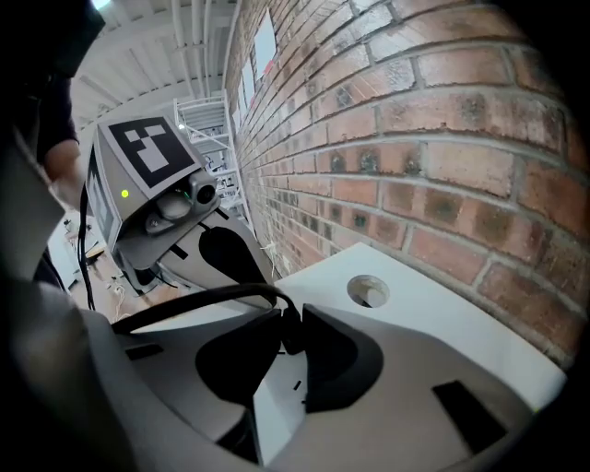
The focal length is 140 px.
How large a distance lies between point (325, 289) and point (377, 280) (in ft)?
0.26

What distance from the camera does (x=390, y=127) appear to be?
5.76 inches

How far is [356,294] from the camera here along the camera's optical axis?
8.09 inches

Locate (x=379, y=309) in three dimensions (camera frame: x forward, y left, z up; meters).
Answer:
(0.139, -0.103, -0.090)

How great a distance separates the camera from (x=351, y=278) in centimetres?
19.1

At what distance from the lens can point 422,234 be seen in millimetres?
158

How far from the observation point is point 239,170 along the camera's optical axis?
151.3 cm

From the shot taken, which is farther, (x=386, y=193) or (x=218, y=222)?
(x=386, y=193)

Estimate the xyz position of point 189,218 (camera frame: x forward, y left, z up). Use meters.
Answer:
(0.098, 0.085, 0.013)

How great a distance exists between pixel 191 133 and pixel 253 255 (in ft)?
7.30

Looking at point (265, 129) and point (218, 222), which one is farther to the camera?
point (265, 129)

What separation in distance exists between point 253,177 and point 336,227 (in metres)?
0.91

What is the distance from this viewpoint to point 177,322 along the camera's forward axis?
0.14 metres

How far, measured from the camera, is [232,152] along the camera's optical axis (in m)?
1.38

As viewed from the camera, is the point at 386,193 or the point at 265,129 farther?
the point at 265,129

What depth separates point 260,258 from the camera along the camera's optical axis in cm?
13.9

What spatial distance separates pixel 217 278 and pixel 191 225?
4.9 cm
